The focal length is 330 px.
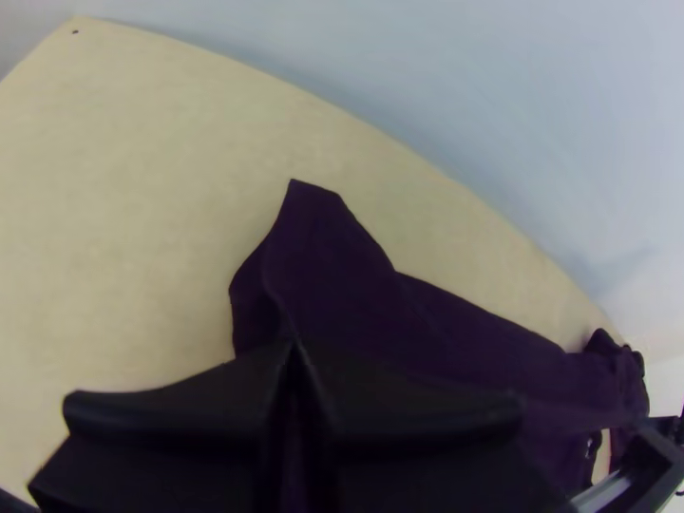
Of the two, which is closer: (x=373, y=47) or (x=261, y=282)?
(x=261, y=282)

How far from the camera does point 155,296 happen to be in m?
0.153

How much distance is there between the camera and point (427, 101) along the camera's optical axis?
0.275 m

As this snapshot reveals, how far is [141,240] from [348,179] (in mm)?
155

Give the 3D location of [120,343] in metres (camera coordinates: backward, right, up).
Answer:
(-0.136, -0.112, -0.045)

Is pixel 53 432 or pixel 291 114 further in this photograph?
pixel 291 114

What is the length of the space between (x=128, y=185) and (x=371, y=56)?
0.707 ft

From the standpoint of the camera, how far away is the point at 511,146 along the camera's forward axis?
30.4 centimetres

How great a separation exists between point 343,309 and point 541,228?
1.198 ft

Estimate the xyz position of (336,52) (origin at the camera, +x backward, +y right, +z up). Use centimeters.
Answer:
(-24.1, 0.2, 17.3)

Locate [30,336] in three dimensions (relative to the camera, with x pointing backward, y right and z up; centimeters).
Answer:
(-10.9, -16.0, -4.2)

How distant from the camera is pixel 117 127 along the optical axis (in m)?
0.169

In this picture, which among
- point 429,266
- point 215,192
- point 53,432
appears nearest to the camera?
point 53,432

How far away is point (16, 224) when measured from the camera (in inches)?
4.66

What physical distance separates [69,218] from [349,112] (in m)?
0.255

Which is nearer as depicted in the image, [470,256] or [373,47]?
[373,47]

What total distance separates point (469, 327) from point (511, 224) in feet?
0.594

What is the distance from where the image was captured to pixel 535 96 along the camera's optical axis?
0.243 metres

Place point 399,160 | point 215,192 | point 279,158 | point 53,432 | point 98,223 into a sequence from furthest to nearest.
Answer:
point 399,160 → point 279,158 → point 215,192 → point 98,223 → point 53,432

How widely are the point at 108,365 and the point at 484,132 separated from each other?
36.1 centimetres

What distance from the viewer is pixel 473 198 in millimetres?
332

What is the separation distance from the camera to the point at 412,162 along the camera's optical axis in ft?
0.973

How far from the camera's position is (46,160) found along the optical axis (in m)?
0.137
